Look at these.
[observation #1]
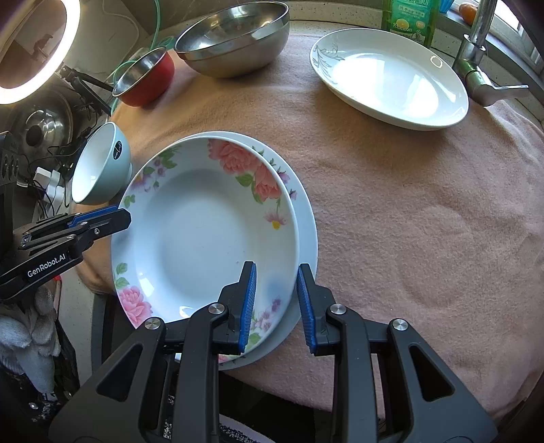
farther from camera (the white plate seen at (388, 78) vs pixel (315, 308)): The white plate seen at (388, 78)
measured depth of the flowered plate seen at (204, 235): 16.8 centimeters
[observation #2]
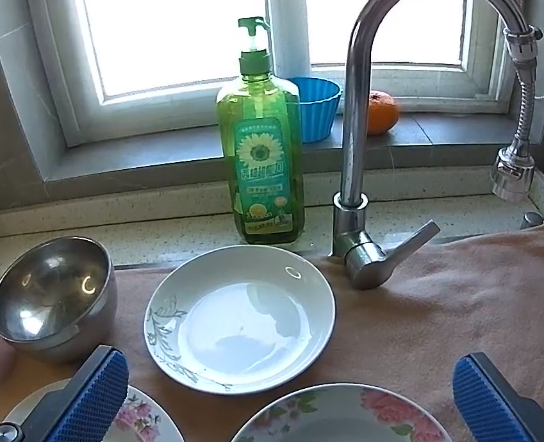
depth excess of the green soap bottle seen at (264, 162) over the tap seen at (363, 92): 11.1 centimeters
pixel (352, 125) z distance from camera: 34.7 centimeters
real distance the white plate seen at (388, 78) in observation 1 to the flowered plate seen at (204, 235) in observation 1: 25.5 centimeters
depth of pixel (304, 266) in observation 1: 11.2 centimeters
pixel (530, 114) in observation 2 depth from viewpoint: 33.2 centimeters
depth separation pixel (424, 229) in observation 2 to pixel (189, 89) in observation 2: 24.3 centimeters
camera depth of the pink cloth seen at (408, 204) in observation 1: 14.5 centimeters
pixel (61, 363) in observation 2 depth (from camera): 33.4 centimeters
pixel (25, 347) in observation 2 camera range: 29.3 centimeters
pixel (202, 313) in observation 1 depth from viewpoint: 7.1 centimeters
